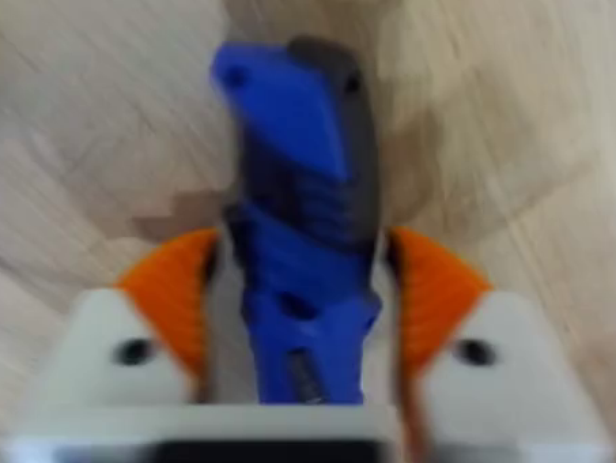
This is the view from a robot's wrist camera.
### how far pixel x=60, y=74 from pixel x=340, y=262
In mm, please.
111

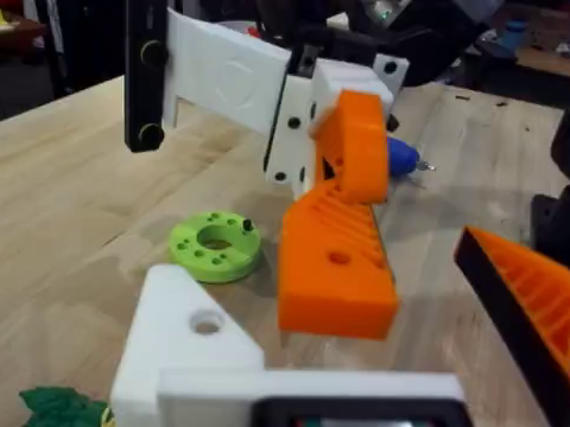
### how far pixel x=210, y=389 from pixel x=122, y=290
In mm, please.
300

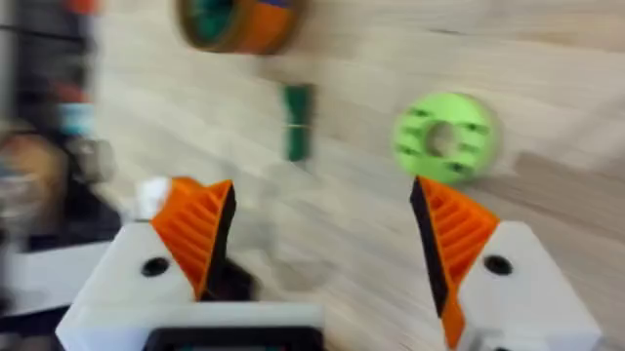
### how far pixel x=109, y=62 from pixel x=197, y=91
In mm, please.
330

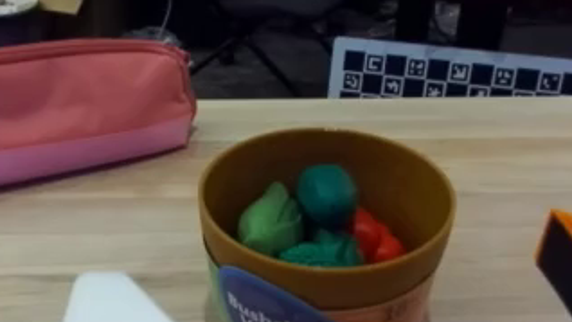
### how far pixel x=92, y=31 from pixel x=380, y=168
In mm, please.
3011

